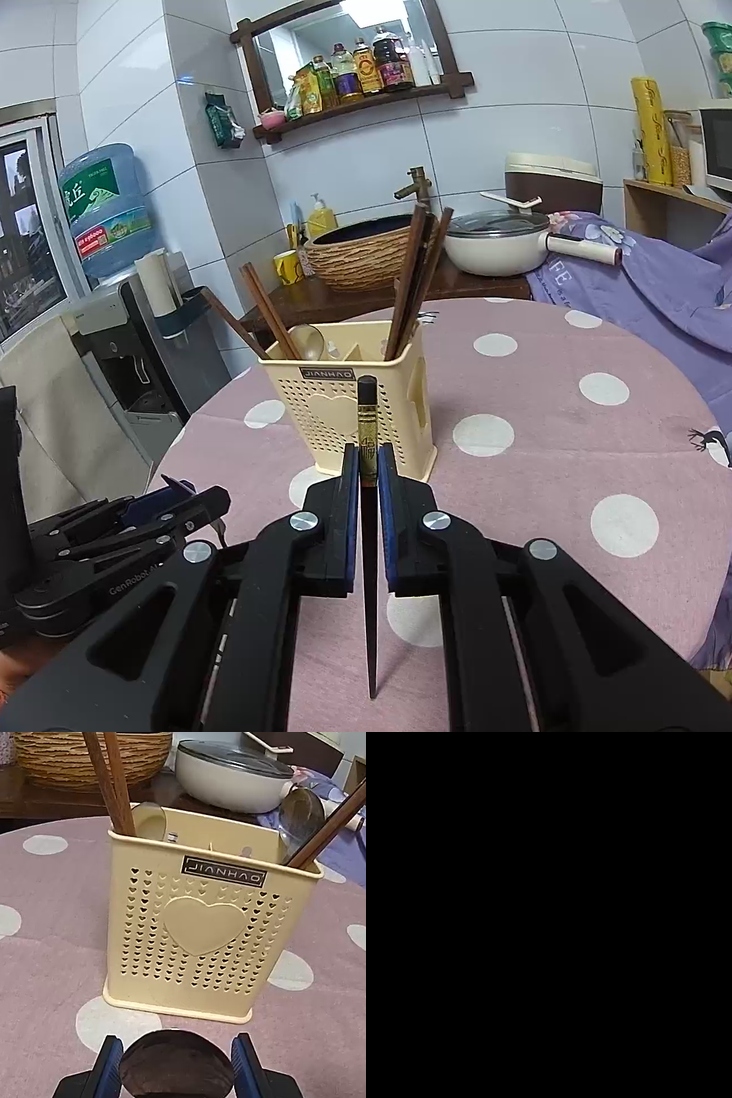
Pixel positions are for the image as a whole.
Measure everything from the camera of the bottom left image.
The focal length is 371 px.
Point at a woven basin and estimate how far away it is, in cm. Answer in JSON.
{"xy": [50, 757], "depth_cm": 66.2}
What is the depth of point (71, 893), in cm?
43.8
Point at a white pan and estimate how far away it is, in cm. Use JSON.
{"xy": [235, 776], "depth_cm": 71.6}
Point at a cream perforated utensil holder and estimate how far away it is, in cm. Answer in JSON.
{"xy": [210, 935], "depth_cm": 26.4}
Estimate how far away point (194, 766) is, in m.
0.741
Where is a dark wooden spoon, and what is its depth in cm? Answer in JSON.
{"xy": [177, 1068], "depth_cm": 12.1}
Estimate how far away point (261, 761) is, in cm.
77.6
